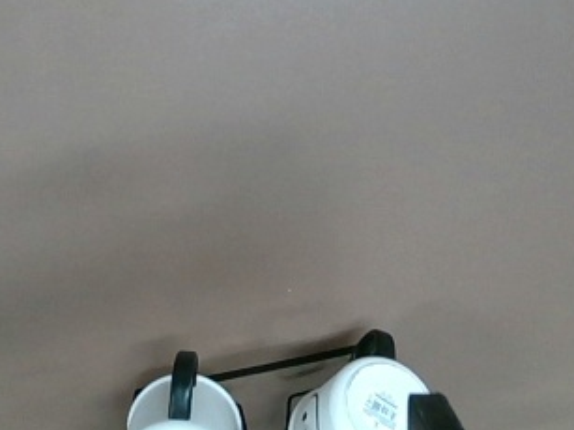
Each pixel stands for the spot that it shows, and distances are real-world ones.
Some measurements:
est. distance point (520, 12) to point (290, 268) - 29.4 cm.
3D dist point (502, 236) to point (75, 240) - 37.6 cm.
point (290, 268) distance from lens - 65.0 cm.
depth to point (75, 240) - 62.8 cm.
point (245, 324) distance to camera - 66.1 cm.
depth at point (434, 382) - 68.9 cm.
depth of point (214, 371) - 67.1 cm.
